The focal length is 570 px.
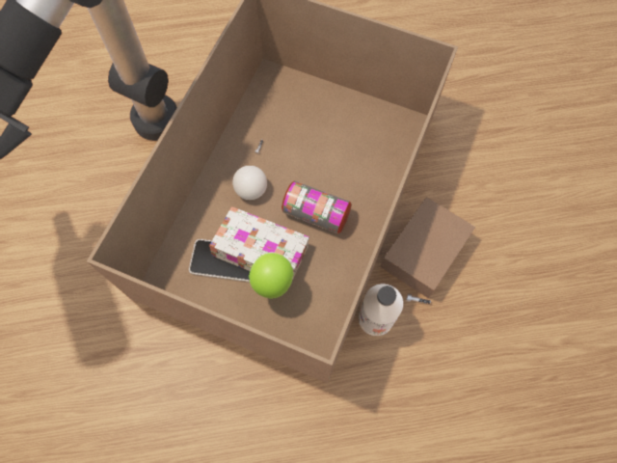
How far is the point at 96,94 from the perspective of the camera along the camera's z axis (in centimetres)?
122.8

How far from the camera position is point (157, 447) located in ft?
3.17

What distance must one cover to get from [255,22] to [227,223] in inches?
16.30

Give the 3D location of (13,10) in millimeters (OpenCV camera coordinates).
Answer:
(-357, -268, 685)

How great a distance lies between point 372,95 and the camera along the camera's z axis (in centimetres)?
121.5

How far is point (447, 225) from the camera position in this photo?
1.05 m

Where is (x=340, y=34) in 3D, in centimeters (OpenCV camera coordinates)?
(6.2, -37.8, 108.5)

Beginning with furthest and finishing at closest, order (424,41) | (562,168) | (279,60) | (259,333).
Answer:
(279,60), (562,168), (424,41), (259,333)

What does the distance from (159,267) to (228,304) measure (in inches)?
6.06

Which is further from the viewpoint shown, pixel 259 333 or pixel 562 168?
pixel 562 168

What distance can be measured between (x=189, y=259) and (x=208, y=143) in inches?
9.38

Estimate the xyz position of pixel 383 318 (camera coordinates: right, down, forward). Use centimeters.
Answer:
(12.2, 14.2, 92.0)

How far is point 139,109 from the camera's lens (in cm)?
111.4

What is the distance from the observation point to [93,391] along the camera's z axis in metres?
1.00

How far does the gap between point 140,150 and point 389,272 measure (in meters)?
0.57

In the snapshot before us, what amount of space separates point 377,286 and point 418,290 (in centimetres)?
15.1

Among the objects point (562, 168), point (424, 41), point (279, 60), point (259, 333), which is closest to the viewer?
point (259, 333)

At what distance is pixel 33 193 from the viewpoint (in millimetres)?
1141

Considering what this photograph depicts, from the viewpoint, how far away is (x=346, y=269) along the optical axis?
107.7 centimetres

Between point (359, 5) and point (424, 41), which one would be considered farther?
point (359, 5)

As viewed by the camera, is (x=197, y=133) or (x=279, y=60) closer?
(x=197, y=133)

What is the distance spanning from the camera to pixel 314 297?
105.7 centimetres

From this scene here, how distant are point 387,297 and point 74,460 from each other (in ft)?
1.95
